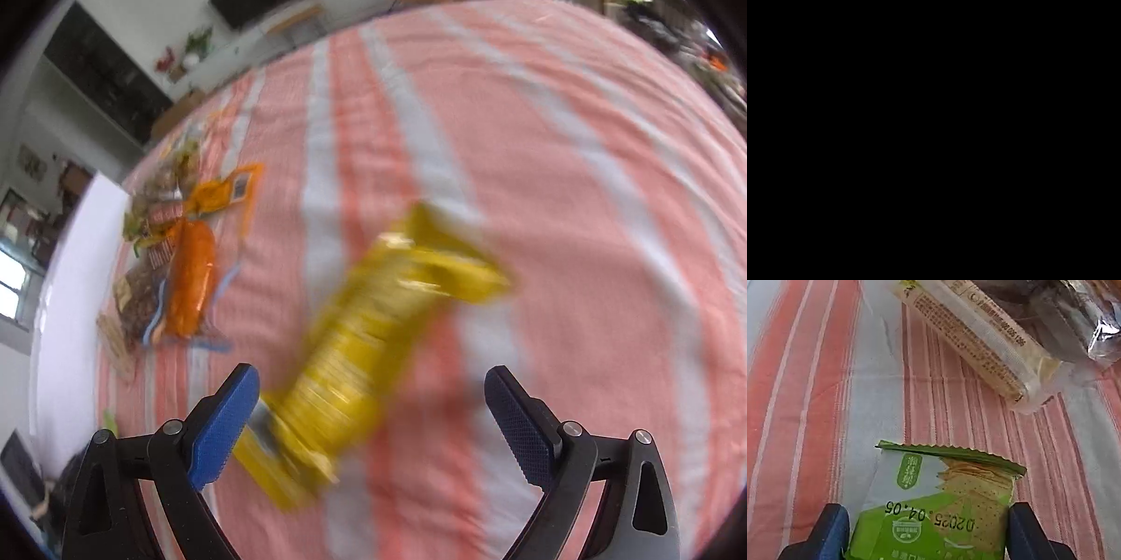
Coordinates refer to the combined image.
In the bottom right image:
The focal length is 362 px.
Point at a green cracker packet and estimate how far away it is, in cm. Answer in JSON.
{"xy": [934, 520], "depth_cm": 10.4}
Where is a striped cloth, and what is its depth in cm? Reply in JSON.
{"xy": [1096, 544], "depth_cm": 14.2}
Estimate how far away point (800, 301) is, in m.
0.213
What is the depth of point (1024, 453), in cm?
16.6
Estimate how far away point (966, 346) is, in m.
0.178
